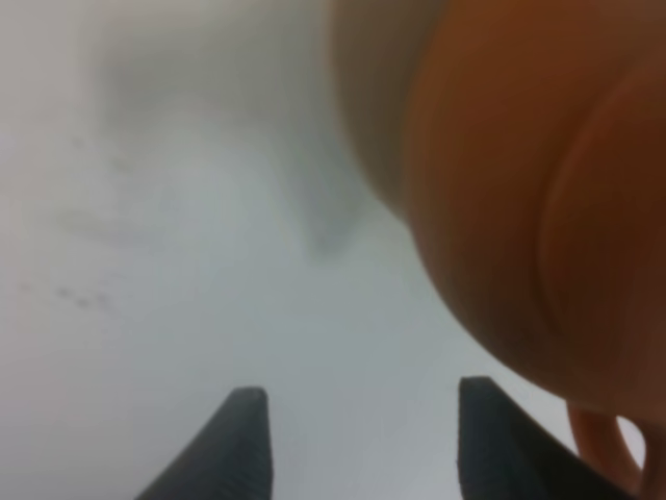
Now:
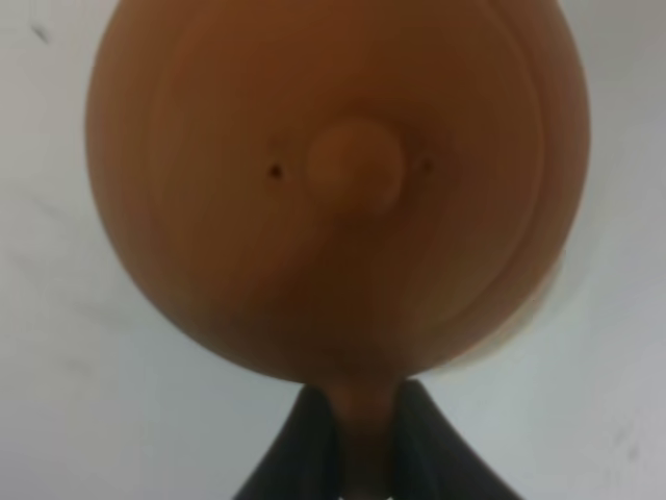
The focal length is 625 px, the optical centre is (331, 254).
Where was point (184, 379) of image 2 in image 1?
[252, 324]
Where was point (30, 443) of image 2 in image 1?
[73, 415]
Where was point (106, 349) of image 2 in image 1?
[134, 297]
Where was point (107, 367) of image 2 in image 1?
[142, 319]
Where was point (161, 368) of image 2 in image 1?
[217, 313]
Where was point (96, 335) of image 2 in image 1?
[114, 281]
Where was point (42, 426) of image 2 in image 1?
[80, 396]
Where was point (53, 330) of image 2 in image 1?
[54, 281]
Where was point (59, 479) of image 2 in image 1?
[122, 450]
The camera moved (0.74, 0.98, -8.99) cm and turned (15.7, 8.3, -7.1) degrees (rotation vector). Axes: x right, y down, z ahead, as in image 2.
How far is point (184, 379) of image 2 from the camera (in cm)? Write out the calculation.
Match in image 1: (252, 324)
Lens distortion: small
Without the rotation = (252, 324) rotated by (-15.7, -8.3, 7.1) degrees = (128, 495)
Disparity in y = 495 - 379 = 116 px
Pixels from centre = 495 - 254 = 241 px
Depth = (focal length * move down - pixels from centre * move ahead) / disparity = (625 * 0.98 - 241 * (-8.99)) / 116 = (612.5 - (-2166.59)) / 116 = 2779.09 / 116 = 24.0 cm
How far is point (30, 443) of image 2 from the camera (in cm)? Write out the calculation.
Match in image 1: (73, 415)
Lens distortion: small
Without the rotation = (73, 415) rotated by (-15.7, -8.3, 7.1) degrees = (-114, 592)
Disparity in y = 592 - 443 = 149 px
Pixels from centre = 592 - 254 = 338 px
Depth = (focal length * move down - pixels from centre * move ahead) / disparity = (625 * 0.98 - 338 * (-8.99)) / 149 = (612.5 - (-3038.62)) / 149 = 3651.12 / 149 = 24.5 cm
